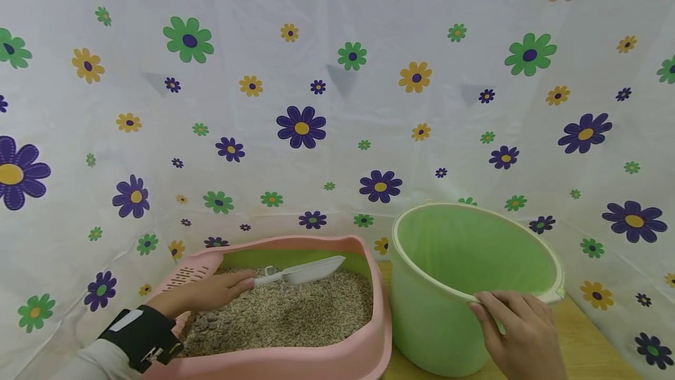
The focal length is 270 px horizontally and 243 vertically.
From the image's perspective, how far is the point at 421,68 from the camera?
0.479 m

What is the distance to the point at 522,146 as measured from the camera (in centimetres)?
56.8

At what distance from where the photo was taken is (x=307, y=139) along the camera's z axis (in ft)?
1.794

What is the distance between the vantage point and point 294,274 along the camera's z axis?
463mm

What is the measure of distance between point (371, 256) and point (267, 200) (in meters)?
0.281

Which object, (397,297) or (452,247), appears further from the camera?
(452,247)

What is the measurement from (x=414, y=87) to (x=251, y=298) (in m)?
0.616

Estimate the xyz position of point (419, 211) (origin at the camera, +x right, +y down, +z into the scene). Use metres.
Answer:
(0.148, 0.050, 0.563)

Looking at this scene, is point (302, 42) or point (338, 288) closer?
point (302, 42)

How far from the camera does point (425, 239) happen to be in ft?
1.904

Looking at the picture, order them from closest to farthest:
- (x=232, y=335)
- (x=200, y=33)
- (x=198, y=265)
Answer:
(x=200, y=33) < (x=232, y=335) < (x=198, y=265)

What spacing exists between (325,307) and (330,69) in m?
0.548

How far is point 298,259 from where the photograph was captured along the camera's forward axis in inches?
27.35

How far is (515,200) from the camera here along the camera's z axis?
65.0cm

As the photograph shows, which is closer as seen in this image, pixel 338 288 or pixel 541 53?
pixel 541 53

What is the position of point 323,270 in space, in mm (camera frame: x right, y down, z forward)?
(-43, 154, 466)

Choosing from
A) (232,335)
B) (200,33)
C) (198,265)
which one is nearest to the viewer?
(200,33)

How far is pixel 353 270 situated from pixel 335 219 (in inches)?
5.91

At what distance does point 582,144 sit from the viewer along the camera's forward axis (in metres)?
0.559

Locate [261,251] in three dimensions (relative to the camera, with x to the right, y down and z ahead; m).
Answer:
(-0.216, 0.170, 0.667)

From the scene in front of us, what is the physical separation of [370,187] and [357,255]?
20.1 cm

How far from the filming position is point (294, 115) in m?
0.517

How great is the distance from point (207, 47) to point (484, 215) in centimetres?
61.0
